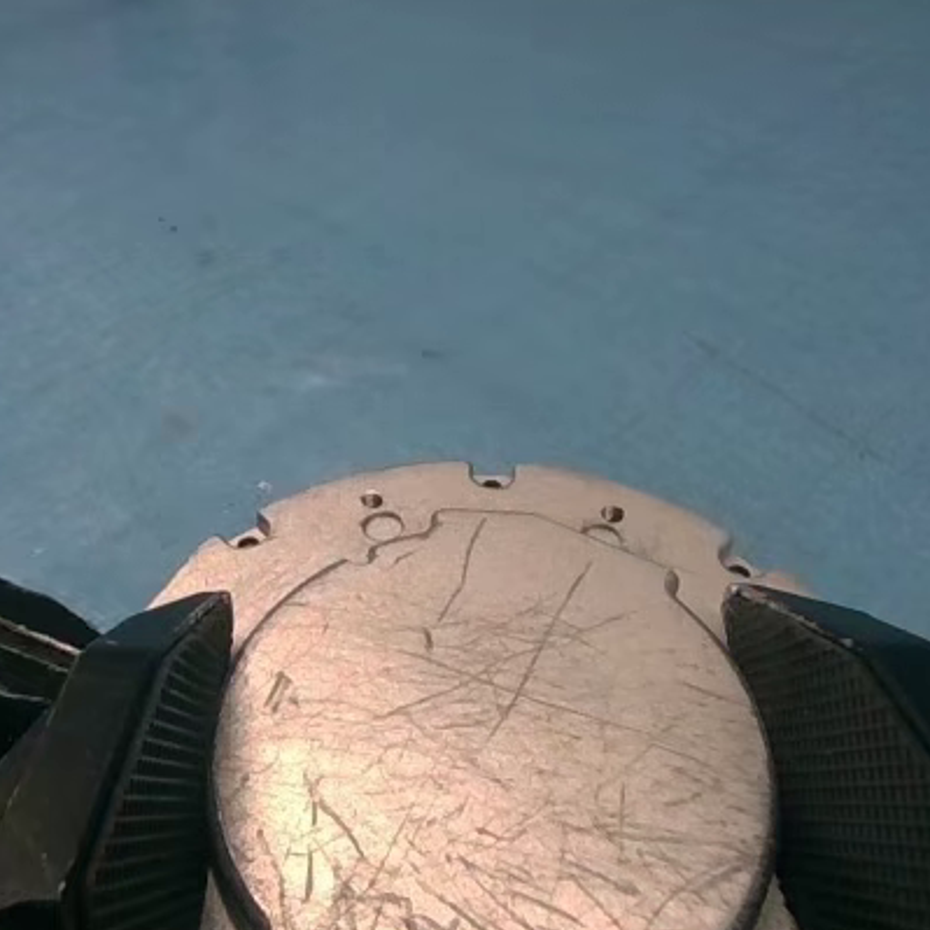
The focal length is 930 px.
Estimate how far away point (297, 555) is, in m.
0.115
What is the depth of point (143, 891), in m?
0.071
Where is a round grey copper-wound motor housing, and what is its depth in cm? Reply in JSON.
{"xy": [495, 814], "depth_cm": 8.4}
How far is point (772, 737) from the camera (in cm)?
9.2
